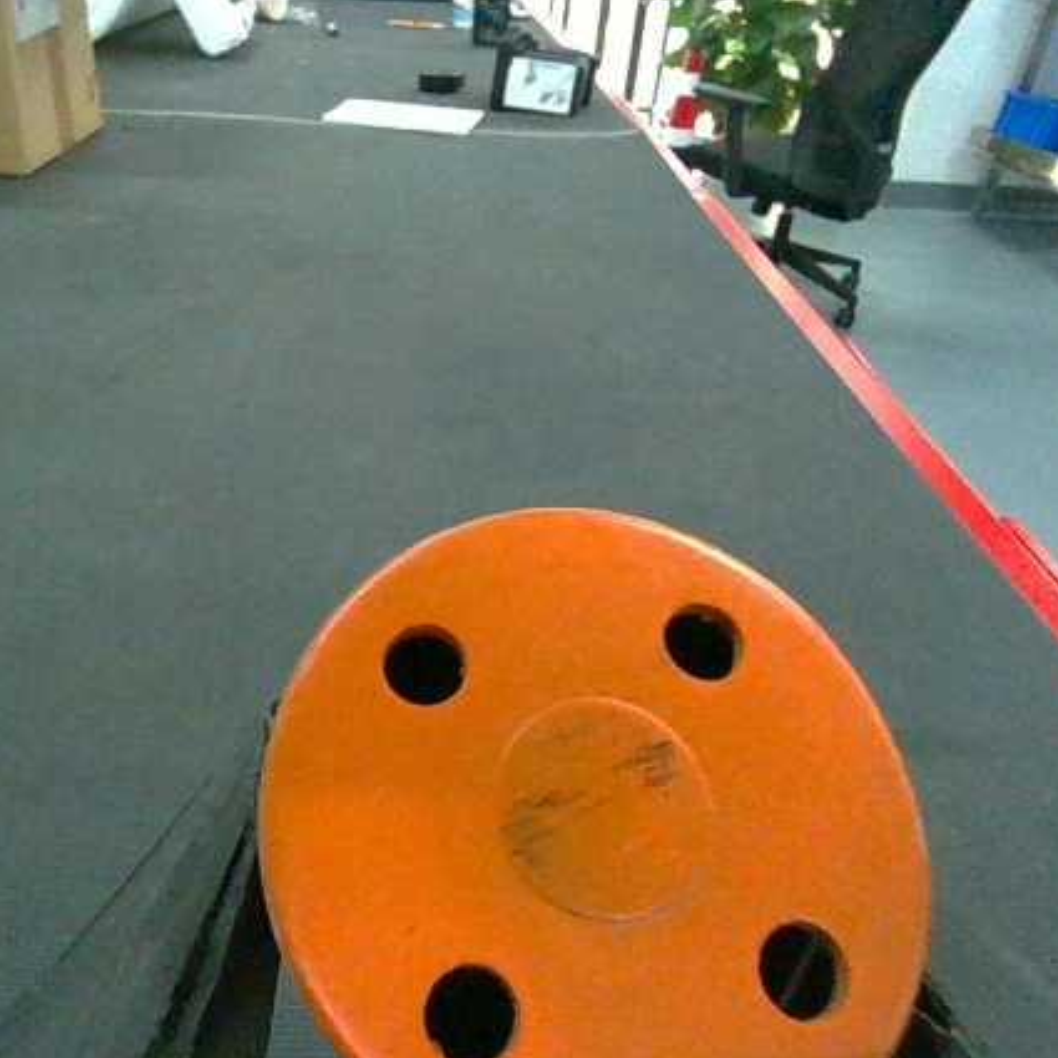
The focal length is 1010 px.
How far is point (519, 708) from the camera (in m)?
0.071
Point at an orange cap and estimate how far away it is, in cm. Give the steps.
Location: (596, 815)
Endpoints: (260, 807), (914, 807)
Apparent size = 914 − 260 = 654 px
Actual size ≈ 4.6 cm
Depth = focal length × actual size ÷ apparent size = 1010 × 4.6 ÷ 654 = 7.1 cm
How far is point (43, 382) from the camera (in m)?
0.697
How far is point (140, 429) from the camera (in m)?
0.646
